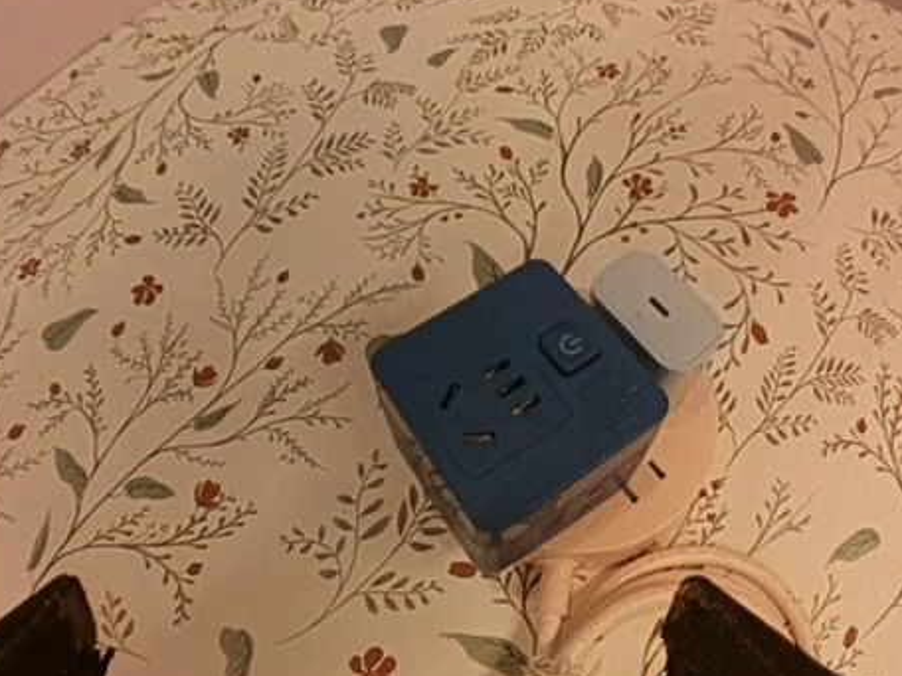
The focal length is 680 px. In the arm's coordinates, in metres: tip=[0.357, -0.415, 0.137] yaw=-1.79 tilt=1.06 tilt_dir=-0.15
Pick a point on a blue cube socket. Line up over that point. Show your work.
Blue cube socket: pixel (523, 410)
Going straight down, the gripper lands at: (430, 670)
Offset right in the image ≈ 0.029 m
Offset up in the image ≈ 0.059 m
Image right, in the arm's axes = (cos(yaw), sin(yaw)) = (cos(-1.79), sin(-1.79)) = (-0.217, -0.976)
Image up, in the arm's axes = (-sin(yaw), cos(yaw)) = (0.976, -0.217)
Move = offset right × image right + offset up × image up = 0.029 × (-0.217, -0.976) + 0.059 × (0.976, -0.217) = (0.051, -0.041) m
New position = tip + move = (0.357, -0.415) + (0.051, -0.041) = (0.408, -0.456) m
Distance to move = √(0.051² + (-0.041)²) = 0.065 m
Lined up before the move (within 0.02 m)? 0.065 ≥ 0.02, so no
